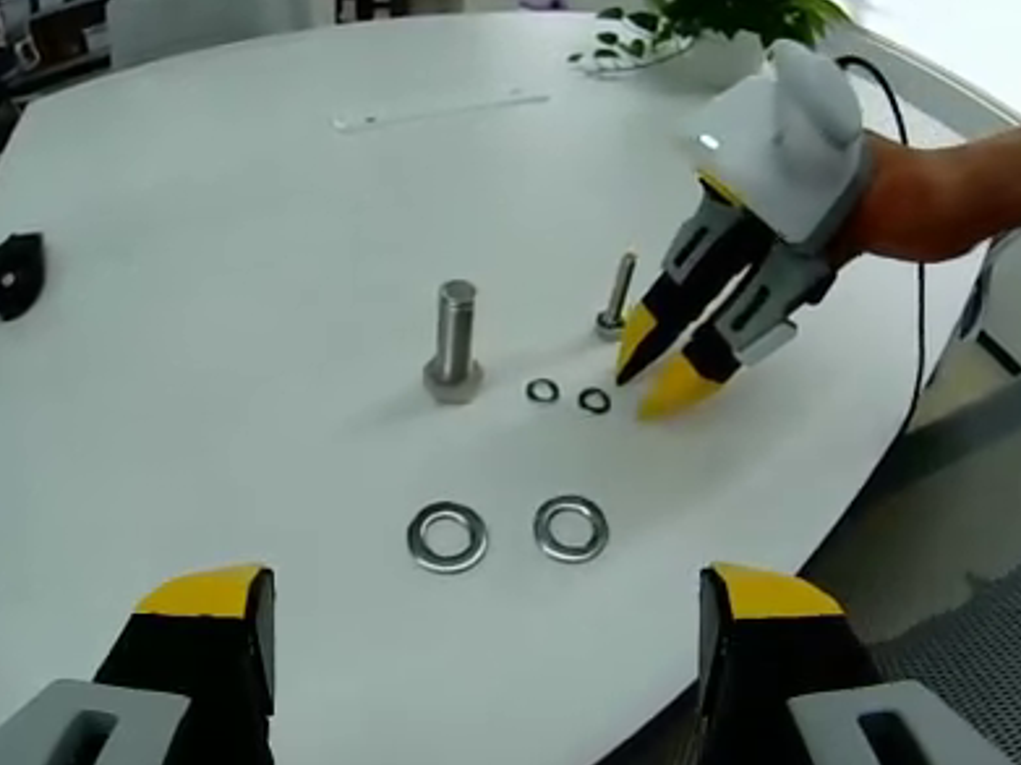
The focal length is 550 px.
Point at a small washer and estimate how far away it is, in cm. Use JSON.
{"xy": [447, 510], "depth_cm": 25.3}
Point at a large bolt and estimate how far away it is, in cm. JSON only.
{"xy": [453, 374], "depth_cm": 29.5}
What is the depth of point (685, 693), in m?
0.192
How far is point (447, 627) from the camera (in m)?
0.211
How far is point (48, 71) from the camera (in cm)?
264.4
